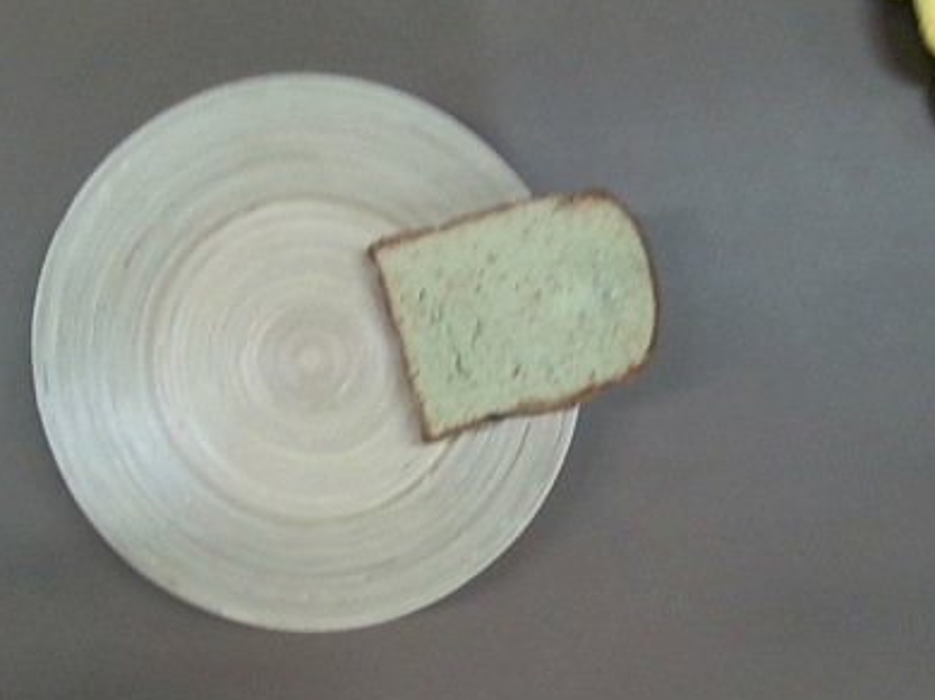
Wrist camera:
Measured against the bread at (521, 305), does the plate at (226, 408) sit left or right in the frame?
=> left
Is the bread broader than 20 centimetres? Write 1 for yes and 0 for no.
=> 0
